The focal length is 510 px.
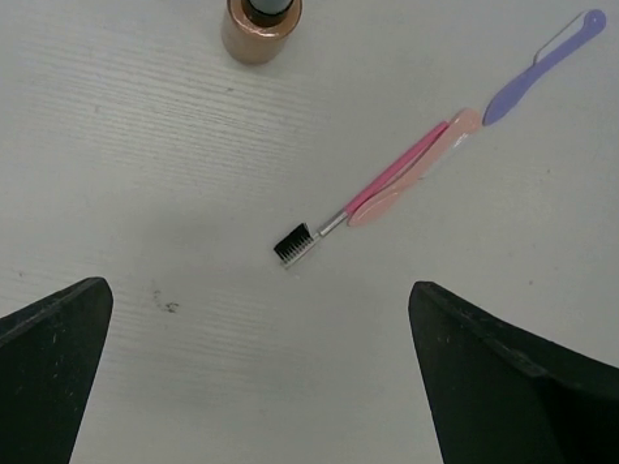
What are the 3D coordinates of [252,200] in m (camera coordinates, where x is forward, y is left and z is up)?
(0.296, 0.034, 0.019)

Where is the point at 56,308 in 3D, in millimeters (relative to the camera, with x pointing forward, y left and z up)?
(112, 57, -17)

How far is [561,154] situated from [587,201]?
3.7 cm

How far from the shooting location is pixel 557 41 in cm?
33.2

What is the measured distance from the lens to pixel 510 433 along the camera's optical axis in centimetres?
8.9

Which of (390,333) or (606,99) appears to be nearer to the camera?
(390,333)

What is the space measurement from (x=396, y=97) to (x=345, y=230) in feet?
0.28

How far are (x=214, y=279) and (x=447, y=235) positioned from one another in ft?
0.49

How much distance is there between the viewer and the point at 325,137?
0.30 metres

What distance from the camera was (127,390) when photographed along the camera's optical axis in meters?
0.29

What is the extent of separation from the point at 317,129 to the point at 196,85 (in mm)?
74

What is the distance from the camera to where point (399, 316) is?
12.77 inches

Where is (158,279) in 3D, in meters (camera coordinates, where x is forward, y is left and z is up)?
(0.288, 0.087, -0.027)

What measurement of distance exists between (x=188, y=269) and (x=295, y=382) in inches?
3.78

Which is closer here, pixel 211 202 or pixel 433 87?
pixel 211 202

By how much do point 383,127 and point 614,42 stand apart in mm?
169

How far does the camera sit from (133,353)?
288 millimetres

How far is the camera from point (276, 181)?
0.30 metres

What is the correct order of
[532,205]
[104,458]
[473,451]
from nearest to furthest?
1. [473,451]
2. [104,458]
3. [532,205]

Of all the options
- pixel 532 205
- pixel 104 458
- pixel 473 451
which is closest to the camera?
pixel 473 451

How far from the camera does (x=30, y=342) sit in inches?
3.88

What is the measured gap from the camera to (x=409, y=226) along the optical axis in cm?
32.1
